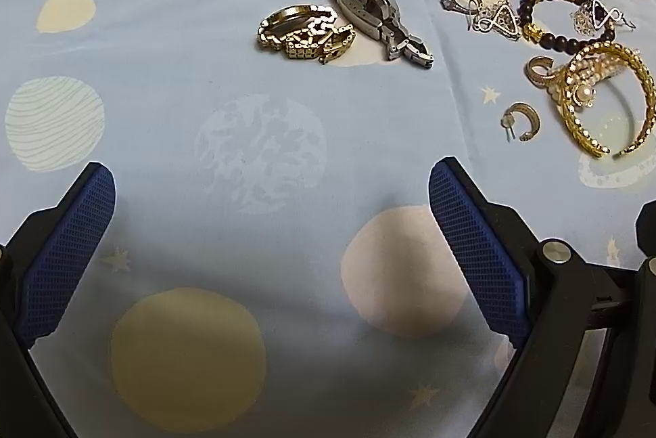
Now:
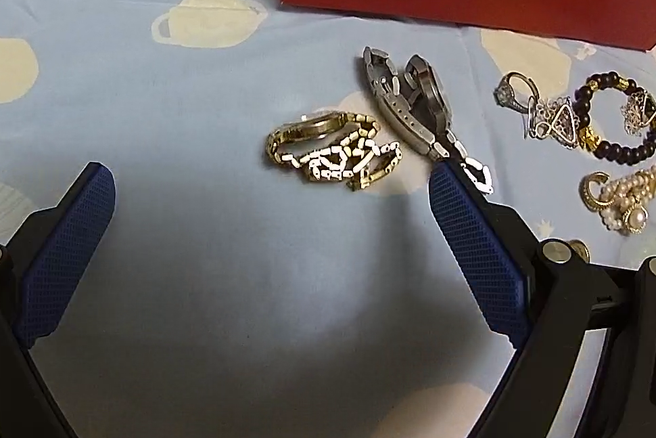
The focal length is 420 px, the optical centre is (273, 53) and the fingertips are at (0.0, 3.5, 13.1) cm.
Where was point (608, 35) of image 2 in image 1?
out of view
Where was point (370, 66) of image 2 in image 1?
out of view
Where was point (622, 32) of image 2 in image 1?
out of view
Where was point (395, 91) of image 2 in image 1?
out of view
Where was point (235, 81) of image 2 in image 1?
[236, 1]
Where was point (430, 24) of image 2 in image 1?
out of view
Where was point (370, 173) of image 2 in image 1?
[331, 45]
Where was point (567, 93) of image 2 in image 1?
out of view
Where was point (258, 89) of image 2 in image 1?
[251, 4]
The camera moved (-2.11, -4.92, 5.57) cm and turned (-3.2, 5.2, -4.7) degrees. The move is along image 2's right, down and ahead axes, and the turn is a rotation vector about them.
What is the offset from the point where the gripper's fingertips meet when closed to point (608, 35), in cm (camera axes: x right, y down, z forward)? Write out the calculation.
Same point in image 1: out of view, so can't triangulate
Depth by eye ~ 17.6 cm
Right of the camera ~ 18.4 cm
Down from the camera ~ -1.0 cm
Offset = (right, down, depth) - fingertips = (18.4, -1.0, 17.6) - (0.0, 3.5, 13.1) = (18.4, -4.5, 4.5) cm
Between the fingers? no
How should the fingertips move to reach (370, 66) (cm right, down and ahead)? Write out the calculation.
Same point in image 1: out of view, so can't triangulate
Depth by eye ~ 15.0 cm
Right of the camera = (x - centre x) * depth / focal length = (370 - 273) * 15.0 / 420 = 3.5 cm
Down from the camera = (y - centre y) * depth / focal length = (66 - 53) * 15.0 / 420 = 0.5 cm
Offset = (right, down, depth) - fingertips = (3.5, 0.5, 15.0) - (0.0, 3.5, 13.1) = (3.5, -3.0, 1.9) cm
Between the fingers? no
